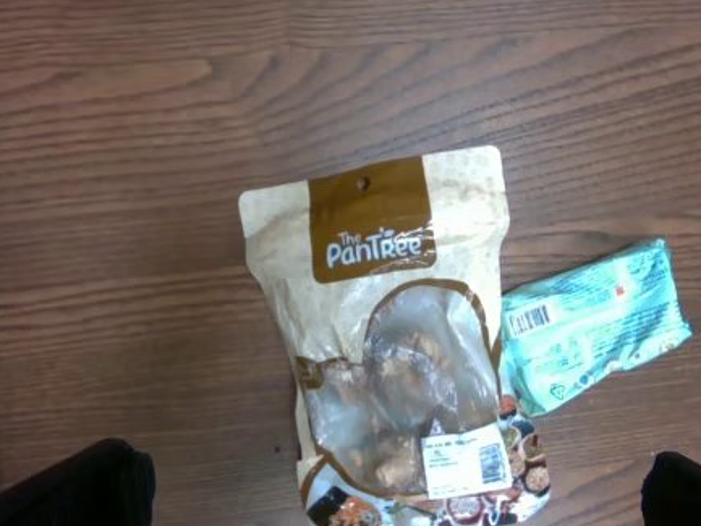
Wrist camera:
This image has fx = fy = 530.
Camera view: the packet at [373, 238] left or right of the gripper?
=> left
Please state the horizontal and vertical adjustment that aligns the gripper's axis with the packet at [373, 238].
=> left: 12 millimeters, down: 32 millimeters
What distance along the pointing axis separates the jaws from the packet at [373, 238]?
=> approximately 202 millimeters
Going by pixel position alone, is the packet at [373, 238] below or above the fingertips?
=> above
